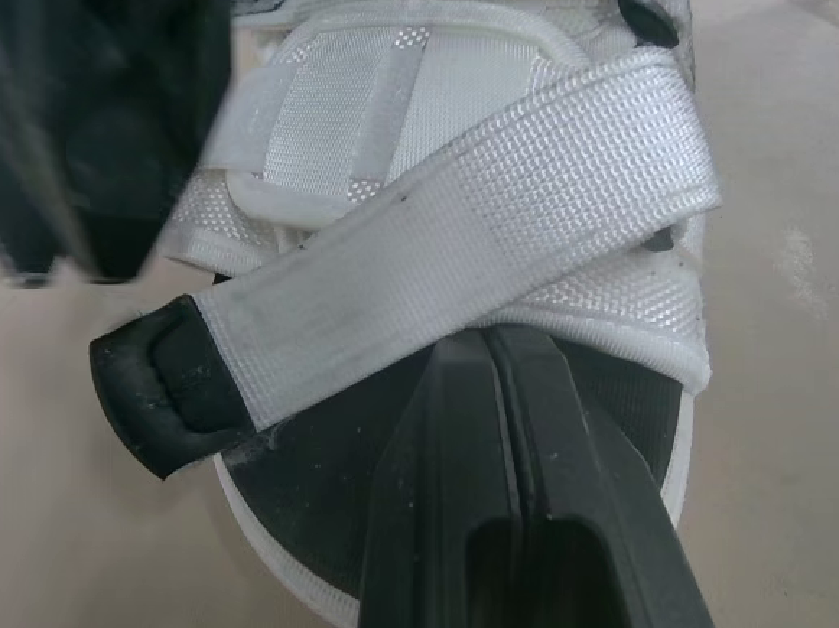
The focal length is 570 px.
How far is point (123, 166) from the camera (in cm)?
7.1
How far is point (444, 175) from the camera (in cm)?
7.8
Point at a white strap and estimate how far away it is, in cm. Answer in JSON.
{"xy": [591, 163], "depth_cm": 7.7}
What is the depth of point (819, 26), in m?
0.201
